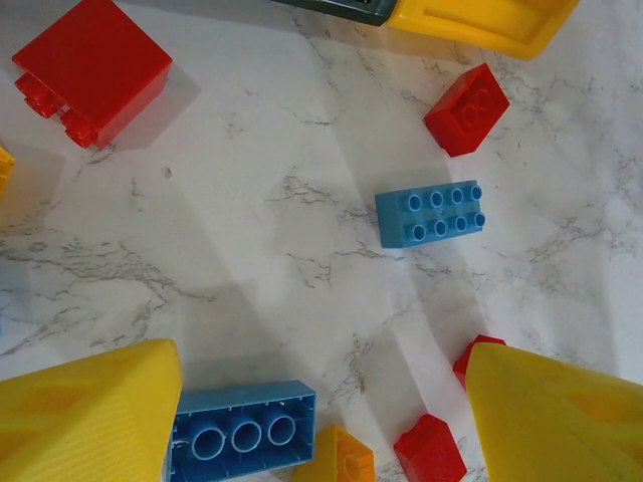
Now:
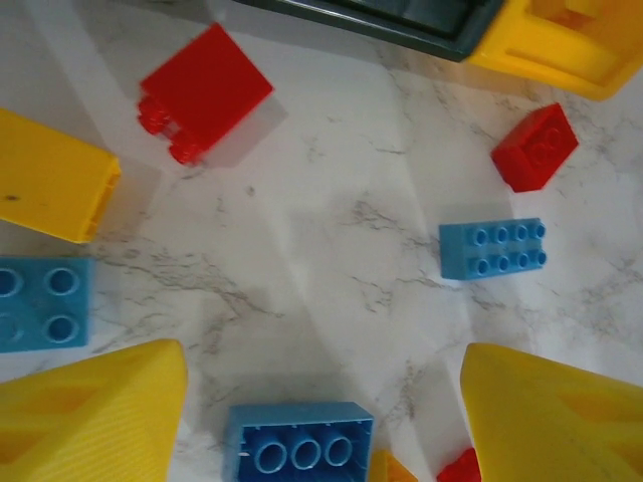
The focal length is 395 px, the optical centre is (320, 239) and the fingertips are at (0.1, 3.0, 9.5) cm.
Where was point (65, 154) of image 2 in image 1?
out of view
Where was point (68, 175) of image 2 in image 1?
out of view
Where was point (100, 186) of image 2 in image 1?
out of view
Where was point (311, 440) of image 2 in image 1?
[251, 421]
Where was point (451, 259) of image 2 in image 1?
[387, 227]
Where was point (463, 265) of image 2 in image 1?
[400, 232]
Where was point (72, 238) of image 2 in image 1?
out of view
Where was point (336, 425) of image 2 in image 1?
[276, 404]
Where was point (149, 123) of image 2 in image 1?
[34, 103]
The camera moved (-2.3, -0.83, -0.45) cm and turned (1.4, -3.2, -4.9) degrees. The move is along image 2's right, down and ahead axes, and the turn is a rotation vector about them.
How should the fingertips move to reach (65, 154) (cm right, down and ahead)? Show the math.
Same point in image 1: out of view, so can't triangulate
Estimated depth: about 12.4 cm
Right of the camera = (x - centre x) * depth / focal length = (65 - 320) * 12.4 / 395 = -8.0 cm
Down from the camera = (y - centre y) * depth / focal length = (154 - 239) * 12.4 / 395 = -2.7 cm
From the fingertips = (right, down, depth) - fingertips = (-8.0, -2.7, 12.4) - (0.1, 3.0, 9.5) = (-8.1, -5.7, 2.9) cm
Is that point where the fingertips would close? no
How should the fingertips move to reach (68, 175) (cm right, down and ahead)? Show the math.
Same point in image 1: out of view, so can't triangulate
Estimated depth: about 12.5 cm
Right of the camera = (x - centre x) * depth / focal length = (68 - 320) * 12.5 / 395 = -8.0 cm
Down from the camera = (y - centre y) * depth / focal length = (175 - 239) * 12.5 / 395 = -2.0 cm
From the fingertips = (right, down, depth) - fingertips = (-8.0, -2.0, 12.5) - (0.1, 3.0, 9.5) = (-8.1, -5.0, 3.0) cm
Is that point where the fingertips would close? no
